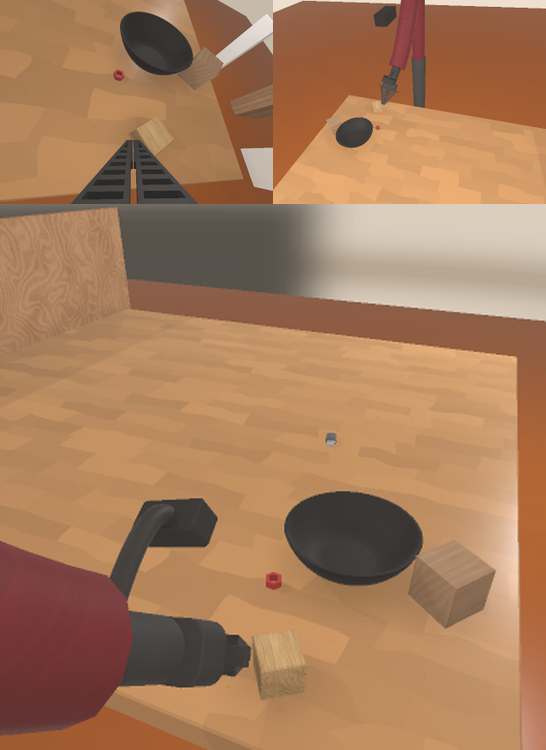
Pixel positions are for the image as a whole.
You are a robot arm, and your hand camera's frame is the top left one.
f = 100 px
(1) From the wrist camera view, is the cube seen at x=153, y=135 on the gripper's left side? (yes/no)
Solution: No
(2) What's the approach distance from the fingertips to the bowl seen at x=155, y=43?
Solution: 18 centimeters
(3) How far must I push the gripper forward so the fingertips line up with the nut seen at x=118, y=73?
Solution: 10 centimeters
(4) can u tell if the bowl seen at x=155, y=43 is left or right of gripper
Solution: Right
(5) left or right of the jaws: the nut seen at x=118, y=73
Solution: Left
